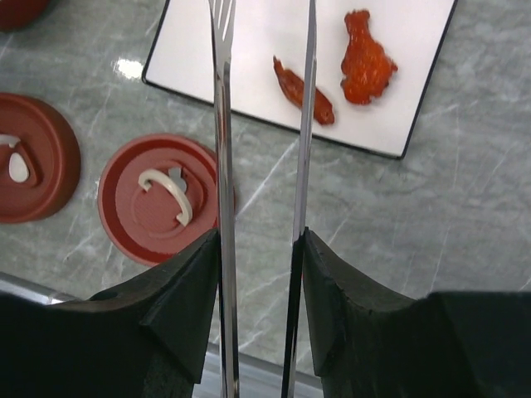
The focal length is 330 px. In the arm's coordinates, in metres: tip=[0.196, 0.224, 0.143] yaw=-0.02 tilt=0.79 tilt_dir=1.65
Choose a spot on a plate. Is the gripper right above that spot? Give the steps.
Plate: pixel (258, 42)
Going straight down, the gripper lands at: (283, 205)
Error right in the picture ~ -0.020 m
Error up in the picture ~ 0.132 m
Picture right, in the arm's axes = (cos(yaw), sin(yaw)) = (cos(-0.02), sin(-0.02)) = (1.000, -0.020)
Picture up, in the arm's axes = (-sin(yaw), cos(yaw)) = (0.020, 1.000)
Move = error right * picture right + error up * picture up = -0.020 * (1.000, -0.020) + 0.132 * (0.020, 1.000) = (-0.017, 0.132) m
Target = tip + move = (0.196, 0.224) + (-0.017, 0.132) = (0.179, 0.356) m
Distance to move = sqrt((-0.017)**2 + 0.132**2) = 0.133 m
Lined up (within 0.02 m)? 0.133 >= 0.02, so no
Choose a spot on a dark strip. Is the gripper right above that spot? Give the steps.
Dark strip: pixel (291, 84)
Going straight down, the gripper lands at: (283, 205)
Error right in the picture ~ 0.008 m
Error up in the picture ~ 0.095 m
Picture right, in the arm's axes = (cos(yaw), sin(yaw)) = (cos(-0.02), sin(-0.02)) = (1.000, -0.020)
Picture up, in the arm's axes = (-sin(yaw), cos(yaw)) = (0.020, 1.000)
Move = error right * picture right + error up * picture up = 0.008 * (1.000, -0.020) + 0.095 * (0.020, 1.000) = (0.010, 0.095) m
Target = tip + move = (0.196, 0.224) + (0.010, 0.095) = (0.206, 0.319) m
Distance to move = sqrt(0.010**2 + 0.095**2) = 0.096 m
Lined up (within 0.02 m)? 0.096 >= 0.02, so no
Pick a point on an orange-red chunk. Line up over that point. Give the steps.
Orange-red chunk: pixel (365, 67)
Going straight down, the gripper lands at: (283, 205)
Error right in the picture ~ 0.061 m
Error up in the picture ~ 0.104 m
Picture right, in the arm's axes = (cos(yaw), sin(yaw)) = (cos(-0.02), sin(-0.02)) = (1.000, -0.020)
Picture up, in the arm's axes = (-sin(yaw), cos(yaw)) = (0.020, 1.000)
Move = error right * picture right + error up * picture up = 0.061 * (1.000, -0.020) + 0.104 * (0.020, 1.000) = (0.063, 0.103) m
Target = tip + move = (0.196, 0.224) + (0.063, 0.103) = (0.259, 0.327) m
Distance to move = sqrt(0.063**2 + 0.103**2) = 0.121 m
Already lined up (within 0.02 m)? 0.121 >= 0.02, so no
